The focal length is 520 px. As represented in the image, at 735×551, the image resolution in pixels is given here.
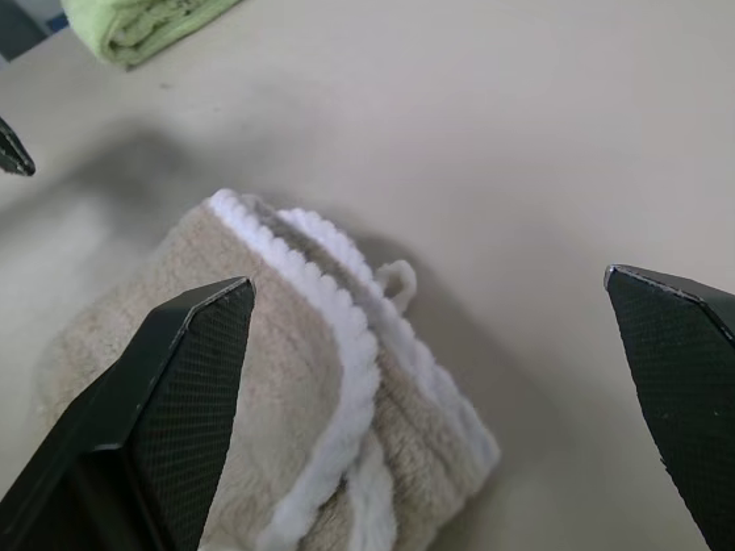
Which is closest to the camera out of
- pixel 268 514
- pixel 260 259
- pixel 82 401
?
pixel 82 401

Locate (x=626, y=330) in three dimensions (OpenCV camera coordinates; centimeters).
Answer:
(4.7, 1.0, 9.3)

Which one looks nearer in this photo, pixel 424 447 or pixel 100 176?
pixel 424 447

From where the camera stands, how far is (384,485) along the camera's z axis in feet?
0.410

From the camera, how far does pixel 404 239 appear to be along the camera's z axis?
0.202 metres

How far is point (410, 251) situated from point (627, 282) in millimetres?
109

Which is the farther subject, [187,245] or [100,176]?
[100,176]

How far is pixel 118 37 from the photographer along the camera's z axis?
39.4 centimetres

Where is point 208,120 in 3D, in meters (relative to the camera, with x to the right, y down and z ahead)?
(-0.103, -0.101, 0.335)

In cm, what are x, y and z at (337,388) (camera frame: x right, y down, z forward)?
(-0.8, 3.0, 13.9)

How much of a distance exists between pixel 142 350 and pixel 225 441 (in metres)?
0.025

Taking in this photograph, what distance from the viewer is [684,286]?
0.261 feet

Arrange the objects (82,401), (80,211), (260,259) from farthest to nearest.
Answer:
(80,211) → (260,259) → (82,401)

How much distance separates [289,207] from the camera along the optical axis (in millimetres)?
243

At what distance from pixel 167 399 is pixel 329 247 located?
4.55 inches

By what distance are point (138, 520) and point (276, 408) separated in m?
0.084

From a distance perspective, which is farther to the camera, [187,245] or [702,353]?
[187,245]

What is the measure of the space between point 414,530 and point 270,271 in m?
0.091

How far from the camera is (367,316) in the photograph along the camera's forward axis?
153mm

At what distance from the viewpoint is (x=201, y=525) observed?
75 mm

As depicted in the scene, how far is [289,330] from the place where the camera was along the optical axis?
0.519ft

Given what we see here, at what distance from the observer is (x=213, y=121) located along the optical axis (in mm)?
330
